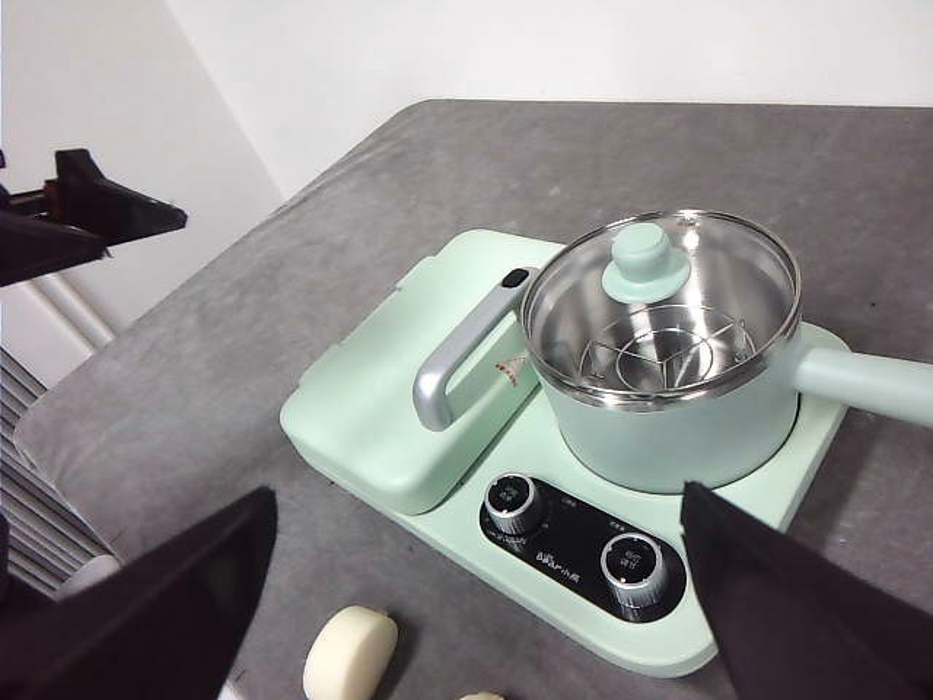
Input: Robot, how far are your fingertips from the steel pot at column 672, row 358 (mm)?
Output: That's about 281 mm.
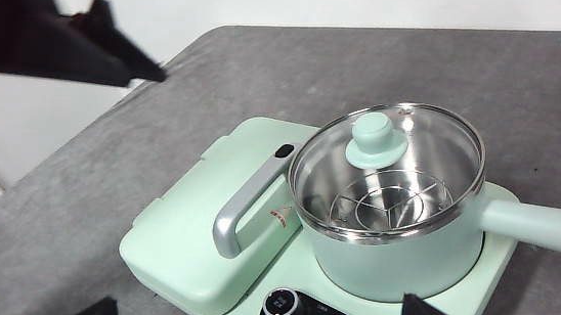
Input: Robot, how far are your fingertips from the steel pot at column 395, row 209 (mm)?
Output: That's about 280 mm.
